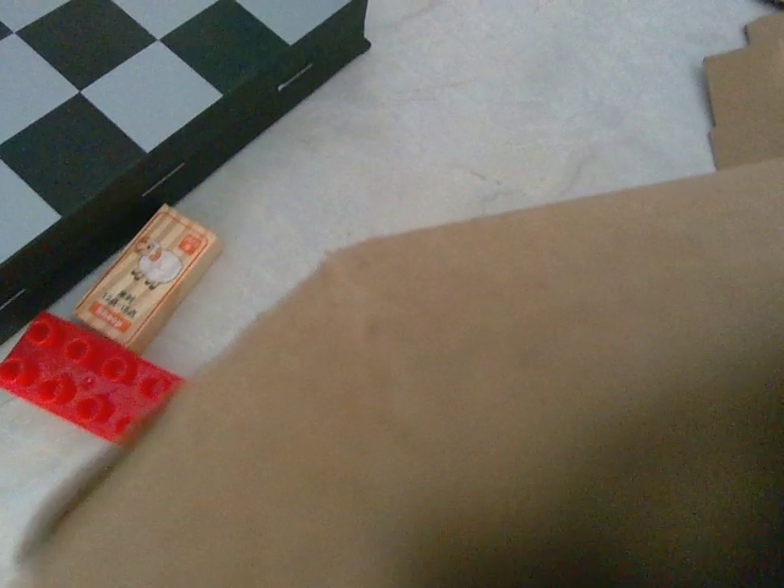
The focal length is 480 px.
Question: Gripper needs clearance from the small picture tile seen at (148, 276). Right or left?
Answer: right

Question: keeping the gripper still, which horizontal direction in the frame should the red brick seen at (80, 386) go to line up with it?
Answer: right

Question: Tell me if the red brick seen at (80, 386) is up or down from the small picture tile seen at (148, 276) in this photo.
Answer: down

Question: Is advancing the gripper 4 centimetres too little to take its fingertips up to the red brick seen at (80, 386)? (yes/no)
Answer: Yes.

